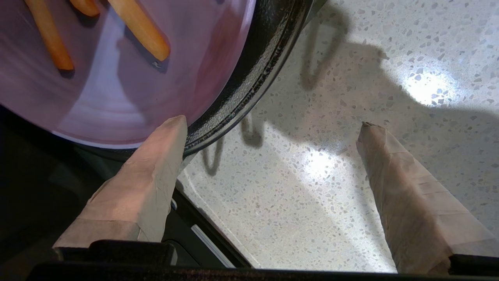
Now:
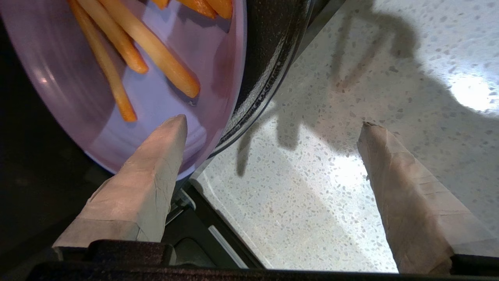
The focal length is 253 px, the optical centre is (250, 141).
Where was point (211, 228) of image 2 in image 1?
[194, 227]
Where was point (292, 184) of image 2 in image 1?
[280, 177]
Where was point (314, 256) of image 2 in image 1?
[302, 250]
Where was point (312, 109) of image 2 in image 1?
[301, 99]
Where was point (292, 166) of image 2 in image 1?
[280, 159]
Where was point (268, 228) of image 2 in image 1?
[254, 224]
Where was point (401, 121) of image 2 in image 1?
[391, 109]
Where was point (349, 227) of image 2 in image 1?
[338, 218]
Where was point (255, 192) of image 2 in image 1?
[241, 188]
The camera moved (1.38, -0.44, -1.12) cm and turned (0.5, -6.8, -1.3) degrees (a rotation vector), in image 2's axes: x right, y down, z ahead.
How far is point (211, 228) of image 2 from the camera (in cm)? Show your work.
Match in image 1: (194, 227)
Lens distortion: small
Without the rotation = (194, 227) rotated by (-0.5, 6.8, 1.3) degrees = (223, 227)
Shift in x = 223 - 211 = 12 px
Pixels from centre = 223 - 250 = -27 px
Depth = (focal length · move right - pixels from centre · move ahead) / shift = (253 · 1.38 - (-27) · (-1.12)) / 12 = (349.14 - 30.24) / 12 = 318.9 / 12 = 26.6 cm
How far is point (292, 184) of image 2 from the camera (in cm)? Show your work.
Match in image 1: (280, 177)
Lens distortion: small
Without the rotation = (280, 177) rotated by (-0.5, 6.8, 1.3) degrees = (310, 181)
Shift in x = 310 - 292 = 18 px
Pixels from centre = 310 - 250 = 60 px
Depth = (focal length · move right - pixels from centre · move ahead) / shift = (253 · 1.38 - 60 · (-1.12)) / 18 = (349.14 - (-67.2)) / 18 = 416.34 / 18 = 23.1 cm
